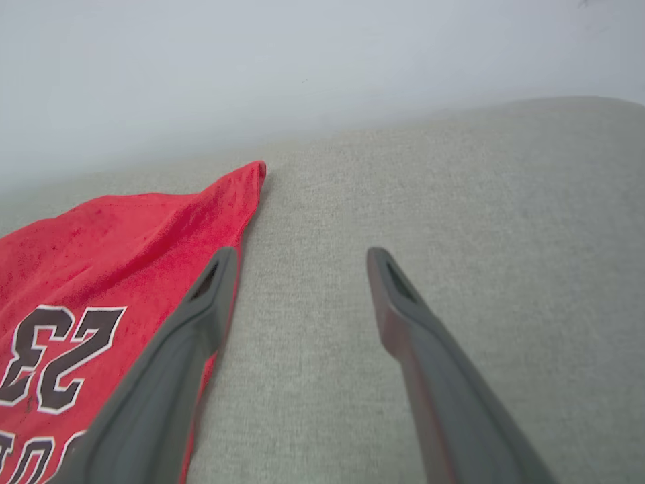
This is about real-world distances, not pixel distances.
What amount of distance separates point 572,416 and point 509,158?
0.653 ft

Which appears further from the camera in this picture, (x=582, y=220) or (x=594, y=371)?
(x=582, y=220)

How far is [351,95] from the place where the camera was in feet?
1.619

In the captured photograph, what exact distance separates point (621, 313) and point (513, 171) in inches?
5.02

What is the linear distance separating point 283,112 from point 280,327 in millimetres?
397

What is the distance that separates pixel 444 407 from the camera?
0.063 metres

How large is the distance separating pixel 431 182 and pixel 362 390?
175 mm

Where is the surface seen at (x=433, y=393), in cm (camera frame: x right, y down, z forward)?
(2.2, 3.0, 6.6)

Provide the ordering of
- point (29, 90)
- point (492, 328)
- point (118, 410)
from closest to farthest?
point (118, 410), point (492, 328), point (29, 90)

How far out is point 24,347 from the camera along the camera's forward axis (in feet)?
0.788

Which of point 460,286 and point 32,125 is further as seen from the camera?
point 32,125

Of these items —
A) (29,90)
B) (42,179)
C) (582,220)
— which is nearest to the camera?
(582,220)

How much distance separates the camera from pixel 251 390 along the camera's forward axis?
199 millimetres

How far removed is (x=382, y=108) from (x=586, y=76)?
0.944 feet

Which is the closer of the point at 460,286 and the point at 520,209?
the point at 460,286

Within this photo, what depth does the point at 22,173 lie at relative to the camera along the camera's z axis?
0.607 metres

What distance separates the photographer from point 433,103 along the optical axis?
50.7cm

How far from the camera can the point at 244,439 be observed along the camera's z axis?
0.184m

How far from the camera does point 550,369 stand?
18.7 cm

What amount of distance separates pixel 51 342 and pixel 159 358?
255mm

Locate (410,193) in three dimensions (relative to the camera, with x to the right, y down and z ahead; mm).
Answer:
(72, -41, 275)

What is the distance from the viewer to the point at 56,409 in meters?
0.209

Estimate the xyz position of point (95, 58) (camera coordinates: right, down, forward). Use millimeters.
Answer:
(-328, -267, 434)
